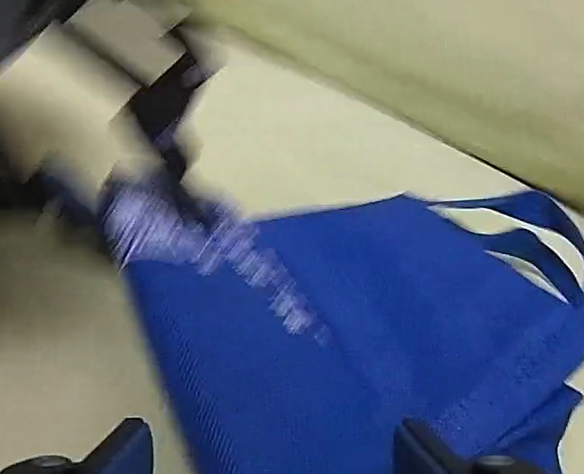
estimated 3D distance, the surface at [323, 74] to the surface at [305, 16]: 6.0 cm.
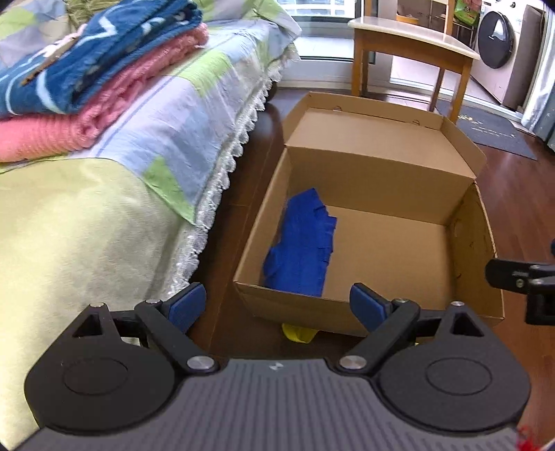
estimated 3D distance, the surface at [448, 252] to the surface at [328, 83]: 100.3 cm.
